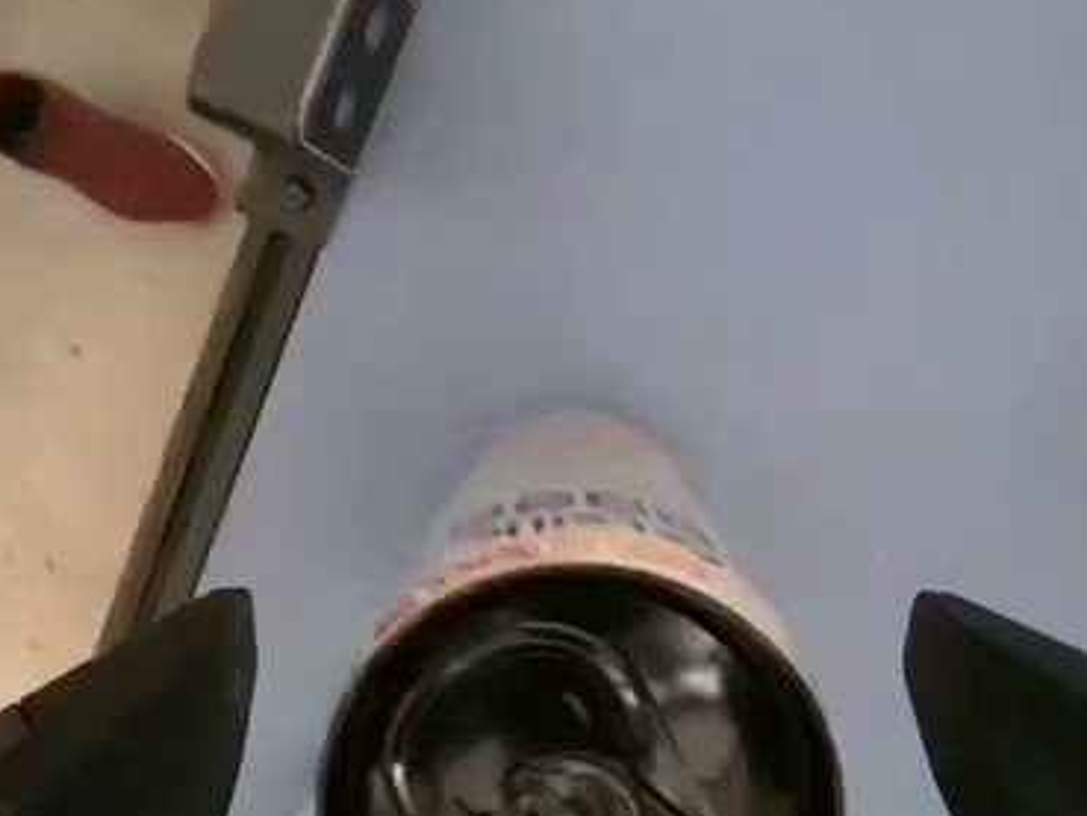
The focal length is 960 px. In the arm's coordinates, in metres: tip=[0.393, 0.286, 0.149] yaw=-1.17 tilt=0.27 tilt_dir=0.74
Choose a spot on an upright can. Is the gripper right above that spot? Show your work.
Upright can: at (575, 758)
Spot straight below the gripper: (598, 637)
Offset right in the image: about -0.002 m
Offset up in the image: about -0.010 m
Image right, in the arm's axes = (cos(yaw), sin(yaw)) = (cos(-1.17), sin(-1.17)) = (0.390, -0.921)
Image up, in the arm's axes = (-sin(yaw), cos(yaw)) = (0.921, 0.390)
Move = offset right * image right + offset up * image up = -0.002 * (0.390, -0.921) + (-0.010) * (0.921, 0.390) = (-0.010, -0.002) m
New position = tip + move = (0.393, 0.286) + (-0.010, -0.002) = (0.383, 0.284) m
Distance to move = sqrt((-0.010)^2 + (-0.002)^2) = 0.010 m
Lined up (within 0.02 m)? 0.010 < 0.02, so yes
